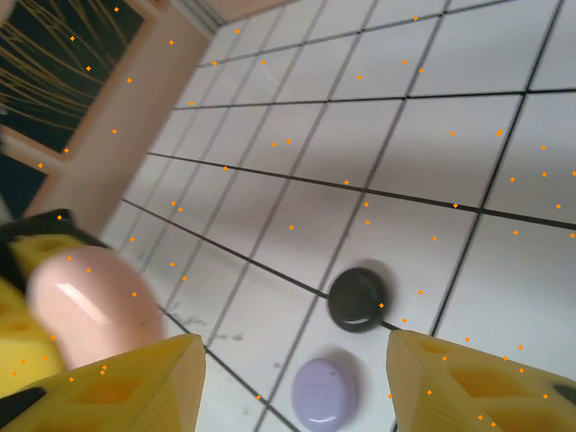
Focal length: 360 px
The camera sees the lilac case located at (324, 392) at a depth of 244 mm.
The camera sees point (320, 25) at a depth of 484 mm.
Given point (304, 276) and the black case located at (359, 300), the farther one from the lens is point (304, 276).
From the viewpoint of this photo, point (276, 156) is 423 mm away.
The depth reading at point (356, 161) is 341 mm.
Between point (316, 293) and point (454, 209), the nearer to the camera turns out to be point (454, 209).
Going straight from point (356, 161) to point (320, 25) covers 256 mm.
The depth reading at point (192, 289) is 417 mm.
